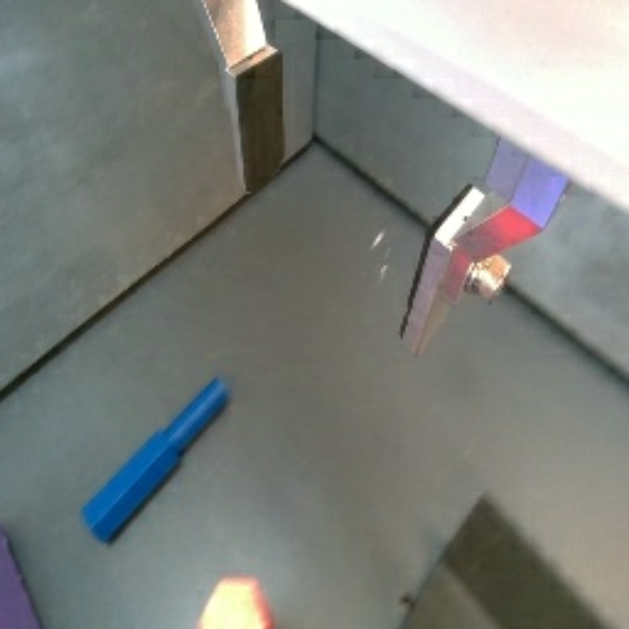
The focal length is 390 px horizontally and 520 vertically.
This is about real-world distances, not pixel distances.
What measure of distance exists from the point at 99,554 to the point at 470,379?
264 mm

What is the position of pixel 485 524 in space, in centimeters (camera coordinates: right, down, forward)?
(9.7, 8.5, 20.8)

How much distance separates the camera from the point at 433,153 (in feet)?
1.15

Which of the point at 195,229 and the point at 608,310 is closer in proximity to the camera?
the point at 608,310

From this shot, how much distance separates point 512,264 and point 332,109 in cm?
21.2

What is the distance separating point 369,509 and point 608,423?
0.584ft

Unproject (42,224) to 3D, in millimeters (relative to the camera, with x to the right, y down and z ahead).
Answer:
(-198, -52, 285)

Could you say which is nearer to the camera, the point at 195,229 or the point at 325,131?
the point at 195,229

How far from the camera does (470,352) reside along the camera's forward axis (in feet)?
0.97

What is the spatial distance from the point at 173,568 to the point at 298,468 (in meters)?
0.09

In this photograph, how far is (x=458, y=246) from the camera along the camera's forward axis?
0.11 m

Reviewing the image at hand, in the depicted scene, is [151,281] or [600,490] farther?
[151,281]

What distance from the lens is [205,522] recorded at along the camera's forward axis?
9.48 inches

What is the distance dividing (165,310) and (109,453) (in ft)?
0.31

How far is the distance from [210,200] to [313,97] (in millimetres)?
147

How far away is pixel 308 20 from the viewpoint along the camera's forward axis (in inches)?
15.75

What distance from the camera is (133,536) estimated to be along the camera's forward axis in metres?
0.24

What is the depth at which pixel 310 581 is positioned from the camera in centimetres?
22.5

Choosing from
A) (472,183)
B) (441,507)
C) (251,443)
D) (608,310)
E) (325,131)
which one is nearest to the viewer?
(441,507)

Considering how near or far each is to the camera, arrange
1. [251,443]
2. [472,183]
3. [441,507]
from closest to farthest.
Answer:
[441,507] → [251,443] → [472,183]

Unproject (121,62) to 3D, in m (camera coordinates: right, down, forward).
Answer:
(-0.150, -0.155, 0.308)

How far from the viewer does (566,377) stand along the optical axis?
28.6 centimetres

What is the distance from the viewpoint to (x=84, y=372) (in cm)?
29.1
